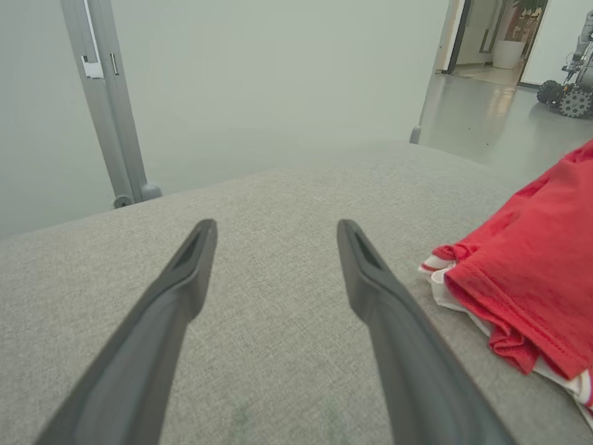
### Please verify whether the lens is less than 36 centimeters from the surface at (542,420). True or false?
True

### Is the surface at (168,190) less than 30 centimeters out from the lens? True or false?
False

### What's the as-the-crow-flies distance from the surface at (327,330) to the surface at (168,190)? Round it.
~58 centimeters

### What depth would a depth sensor at the camera report for the surface at (257,246)? Round it.
~27 centimeters

### Which of the surface at (231,382) and the surface at (359,168) is the camera farther from?
The surface at (359,168)

### What's the depth to the surface at (327,330)? Round it.
~20 centimeters

### what depth is the surface at (362,345) at
Round it.
~20 centimeters

